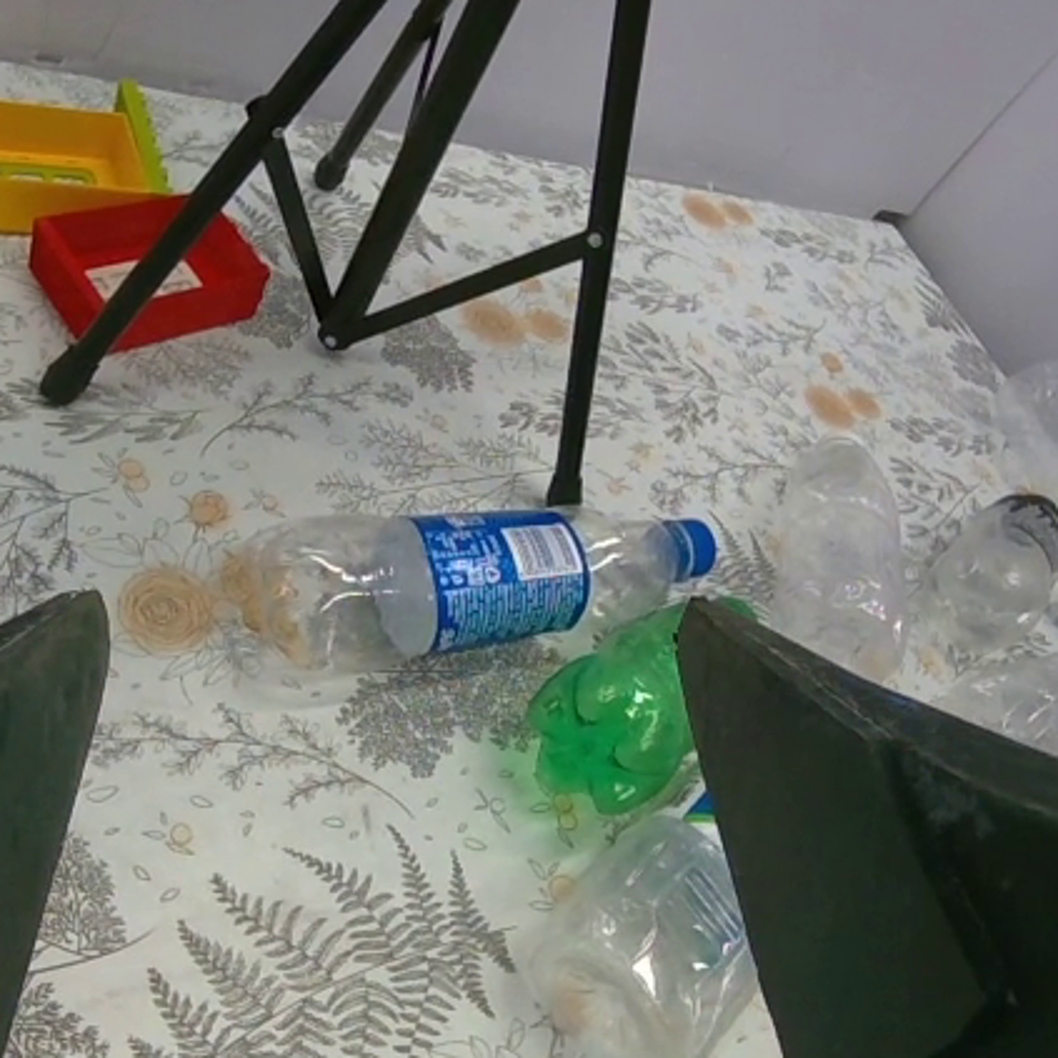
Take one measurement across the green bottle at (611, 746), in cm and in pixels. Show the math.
True size ≈ 7.0 cm
Opposite edges: (605, 638), (615, 813)
Apparent size = √((615 − 605)² + (813 − 638)²) = 175 px
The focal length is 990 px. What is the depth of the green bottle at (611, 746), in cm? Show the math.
Depth = focal length × true size ÷ apparent size = 990 × 7.0 ÷ 175 = 39.6 cm
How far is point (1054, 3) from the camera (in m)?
0.766
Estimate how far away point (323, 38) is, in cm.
34.9
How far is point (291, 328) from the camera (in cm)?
52.7
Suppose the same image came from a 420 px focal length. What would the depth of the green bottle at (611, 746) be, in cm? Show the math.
Depth = focal length × true size ÷ apparent size = 420 × 7.0 ÷ 175 = 16.8 cm
